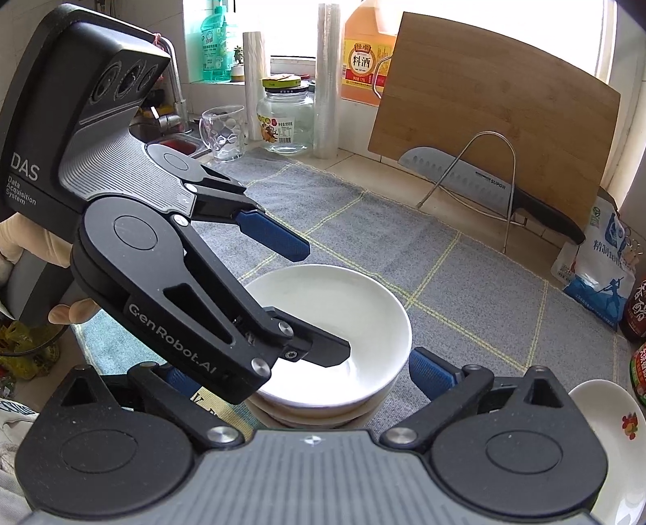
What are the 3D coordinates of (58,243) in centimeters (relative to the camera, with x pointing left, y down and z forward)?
(10.0, -0.9, 8.2)

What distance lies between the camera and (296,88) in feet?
1.575

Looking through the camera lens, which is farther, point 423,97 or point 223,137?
point 223,137

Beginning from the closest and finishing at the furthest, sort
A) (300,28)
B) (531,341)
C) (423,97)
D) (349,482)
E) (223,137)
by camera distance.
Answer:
(349,482), (531,341), (423,97), (223,137), (300,28)

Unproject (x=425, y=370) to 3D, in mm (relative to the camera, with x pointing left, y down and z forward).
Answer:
(-40, 41, 108)

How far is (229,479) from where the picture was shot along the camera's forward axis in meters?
0.039

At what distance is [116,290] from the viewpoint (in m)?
0.072

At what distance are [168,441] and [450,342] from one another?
27.3cm

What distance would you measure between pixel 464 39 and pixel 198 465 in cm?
50.3

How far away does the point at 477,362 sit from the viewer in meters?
0.251

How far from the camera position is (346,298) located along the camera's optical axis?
0.627ft

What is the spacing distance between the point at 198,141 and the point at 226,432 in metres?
0.707

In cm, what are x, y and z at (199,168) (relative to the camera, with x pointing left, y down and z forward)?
(7.7, -6.0, 17.4)

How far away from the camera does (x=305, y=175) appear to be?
0.485m

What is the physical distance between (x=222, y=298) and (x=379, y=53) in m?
0.512

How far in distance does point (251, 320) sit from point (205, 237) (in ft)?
0.941

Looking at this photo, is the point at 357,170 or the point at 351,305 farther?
the point at 357,170

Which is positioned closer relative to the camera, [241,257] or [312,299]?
[312,299]

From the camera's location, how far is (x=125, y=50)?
6.3 cm

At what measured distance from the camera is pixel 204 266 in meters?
0.106

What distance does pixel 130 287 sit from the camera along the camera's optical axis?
0.233ft

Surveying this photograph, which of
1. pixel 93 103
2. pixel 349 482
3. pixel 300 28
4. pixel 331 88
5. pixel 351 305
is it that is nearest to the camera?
pixel 349 482

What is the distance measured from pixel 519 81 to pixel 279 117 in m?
0.402
